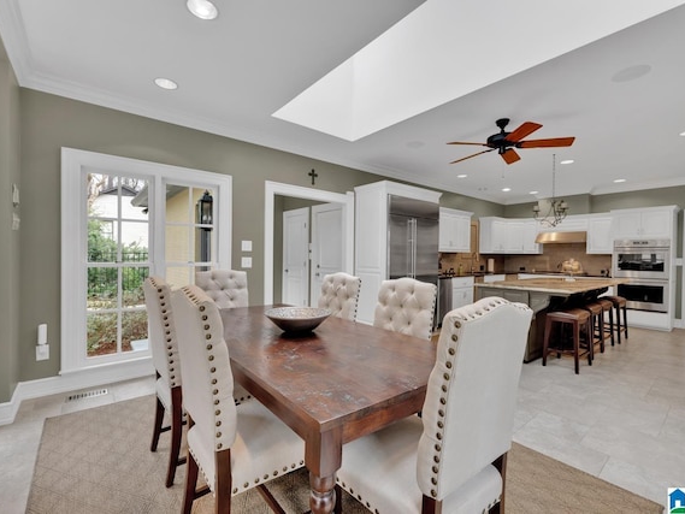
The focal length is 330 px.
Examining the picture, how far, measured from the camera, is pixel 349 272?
501 cm

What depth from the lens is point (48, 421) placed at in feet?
7.82

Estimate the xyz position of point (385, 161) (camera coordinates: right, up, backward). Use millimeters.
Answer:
(665, 1445, -4973)

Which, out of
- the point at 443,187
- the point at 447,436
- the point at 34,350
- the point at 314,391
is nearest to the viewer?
the point at 447,436

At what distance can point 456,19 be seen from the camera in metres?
2.92

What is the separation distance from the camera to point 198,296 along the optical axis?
46.3 inches

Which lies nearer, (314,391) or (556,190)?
(314,391)

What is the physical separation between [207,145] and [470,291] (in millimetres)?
5170

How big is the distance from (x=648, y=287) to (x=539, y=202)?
9.95 feet

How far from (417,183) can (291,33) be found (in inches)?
165

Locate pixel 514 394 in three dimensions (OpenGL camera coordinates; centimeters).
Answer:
(60, -48, -114)

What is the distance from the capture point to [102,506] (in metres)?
1.60

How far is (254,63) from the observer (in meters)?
2.49

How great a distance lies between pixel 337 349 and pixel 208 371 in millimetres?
654

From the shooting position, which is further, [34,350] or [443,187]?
[443,187]

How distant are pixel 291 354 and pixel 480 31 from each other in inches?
117

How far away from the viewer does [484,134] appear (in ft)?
12.1

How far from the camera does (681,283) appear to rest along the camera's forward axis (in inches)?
221

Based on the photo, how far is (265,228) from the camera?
3993 millimetres

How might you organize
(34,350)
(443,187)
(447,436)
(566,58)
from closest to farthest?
1. (447,436)
2. (566,58)
3. (34,350)
4. (443,187)

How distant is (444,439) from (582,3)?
2816 millimetres

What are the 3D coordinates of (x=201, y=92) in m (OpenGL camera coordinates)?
(-1.24, 1.46, -2.94)

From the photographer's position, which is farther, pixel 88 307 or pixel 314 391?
pixel 88 307
